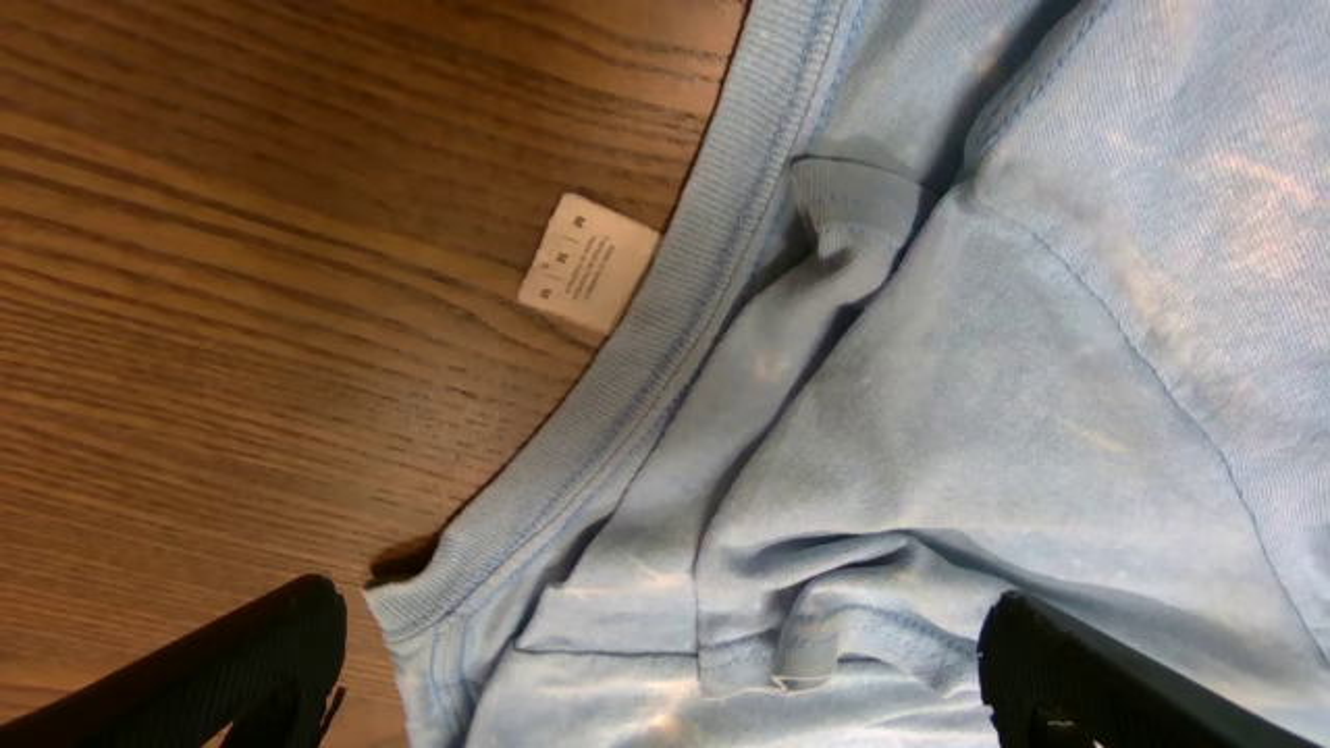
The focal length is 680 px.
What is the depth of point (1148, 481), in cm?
15.6
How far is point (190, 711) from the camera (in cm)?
6.6
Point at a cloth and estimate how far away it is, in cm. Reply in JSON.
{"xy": [952, 387], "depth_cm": 14.5}
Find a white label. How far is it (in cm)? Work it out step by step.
Pixel: (597, 248)
Opposite edges: (565, 316), (613, 212)
Apparent size = sqrt((613 - 565)**2 + (316 - 212)**2) = 115 px
True size ~ 2.6 cm
Distance = focal length * true size / apparent size = 680 * 2.6 / 115 = 15.4 cm
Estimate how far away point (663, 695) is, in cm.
20.3
